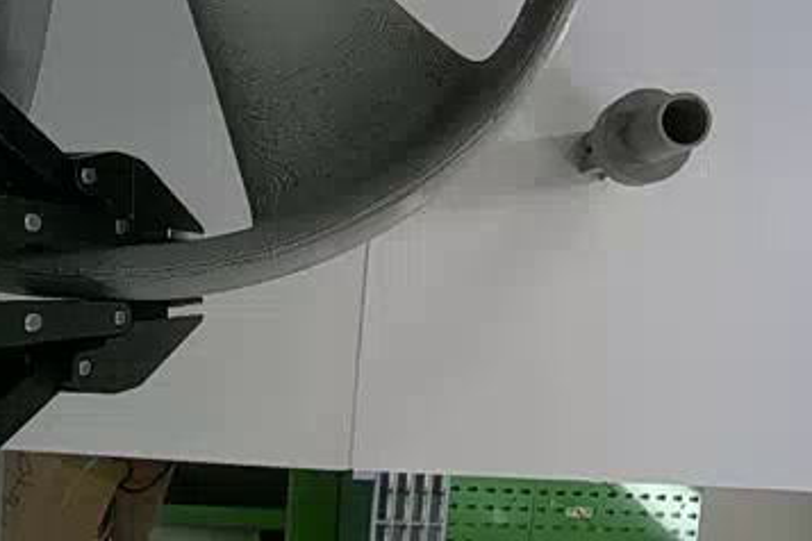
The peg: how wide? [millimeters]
70
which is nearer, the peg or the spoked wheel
spoked wheel
